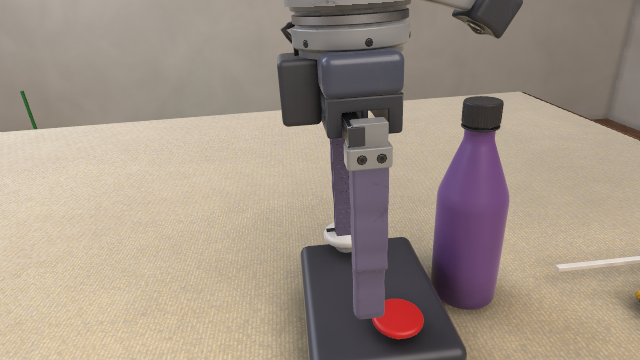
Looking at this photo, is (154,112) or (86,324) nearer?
(86,324)

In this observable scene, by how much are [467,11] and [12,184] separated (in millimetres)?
790

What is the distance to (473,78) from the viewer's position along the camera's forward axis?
2880mm

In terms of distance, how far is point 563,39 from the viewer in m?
2.824

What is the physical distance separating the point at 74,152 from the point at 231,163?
1.195 ft

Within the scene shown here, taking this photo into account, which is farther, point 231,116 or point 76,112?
point 76,112

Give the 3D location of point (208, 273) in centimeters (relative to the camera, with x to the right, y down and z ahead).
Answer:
(-12.3, 10.3, 44.9)

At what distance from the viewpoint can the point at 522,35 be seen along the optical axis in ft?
9.142

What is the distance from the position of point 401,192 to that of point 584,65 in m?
3.035

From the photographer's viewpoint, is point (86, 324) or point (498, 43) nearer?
point (86, 324)

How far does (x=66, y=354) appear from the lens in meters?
0.356

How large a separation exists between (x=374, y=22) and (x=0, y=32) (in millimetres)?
3142

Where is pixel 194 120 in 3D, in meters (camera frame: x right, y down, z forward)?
(-0.313, -0.148, 1.015)

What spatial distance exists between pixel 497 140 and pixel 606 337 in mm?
488

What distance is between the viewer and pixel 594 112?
3.076m

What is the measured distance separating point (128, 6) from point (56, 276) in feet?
8.217

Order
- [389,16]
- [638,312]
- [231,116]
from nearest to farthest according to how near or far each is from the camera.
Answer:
1. [389,16]
2. [638,312]
3. [231,116]

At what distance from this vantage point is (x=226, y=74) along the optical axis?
106.86 inches

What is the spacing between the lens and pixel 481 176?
0.327 metres

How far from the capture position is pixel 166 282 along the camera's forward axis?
439 millimetres

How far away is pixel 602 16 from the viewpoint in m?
2.783

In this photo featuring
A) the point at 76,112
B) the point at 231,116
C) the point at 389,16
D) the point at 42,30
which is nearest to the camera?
the point at 389,16

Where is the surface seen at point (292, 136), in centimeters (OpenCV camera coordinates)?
(-5.8, -9.2, 86.0)
